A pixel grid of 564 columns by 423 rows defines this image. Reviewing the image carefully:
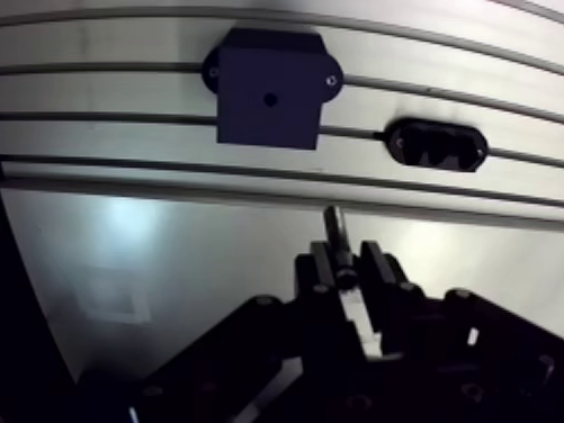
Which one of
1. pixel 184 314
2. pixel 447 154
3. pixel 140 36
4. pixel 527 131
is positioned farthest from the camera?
pixel 184 314

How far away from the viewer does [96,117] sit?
382 millimetres

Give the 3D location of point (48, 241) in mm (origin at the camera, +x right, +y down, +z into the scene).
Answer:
(-270, 34, 450)

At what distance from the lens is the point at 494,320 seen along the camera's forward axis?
0.117 meters

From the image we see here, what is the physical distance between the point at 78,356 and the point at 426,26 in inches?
24.81

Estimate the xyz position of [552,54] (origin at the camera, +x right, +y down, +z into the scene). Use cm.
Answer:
(25.6, -14.8, 33.0)

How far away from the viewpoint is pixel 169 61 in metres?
0.347

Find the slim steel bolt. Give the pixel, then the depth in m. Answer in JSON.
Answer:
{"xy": [333, 224], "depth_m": 0.195}

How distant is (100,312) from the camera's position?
20.50 inches

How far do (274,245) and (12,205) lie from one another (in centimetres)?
29.9

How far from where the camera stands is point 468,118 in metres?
0.375

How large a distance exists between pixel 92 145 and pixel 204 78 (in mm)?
139

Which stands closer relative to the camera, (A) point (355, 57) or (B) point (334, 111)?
(A) point (355, 57)

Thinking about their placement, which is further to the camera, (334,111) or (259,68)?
(334,111)

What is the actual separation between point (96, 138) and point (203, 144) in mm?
108

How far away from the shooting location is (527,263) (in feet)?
1.533

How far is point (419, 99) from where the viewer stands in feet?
1.204

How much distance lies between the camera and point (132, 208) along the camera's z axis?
1.389ft
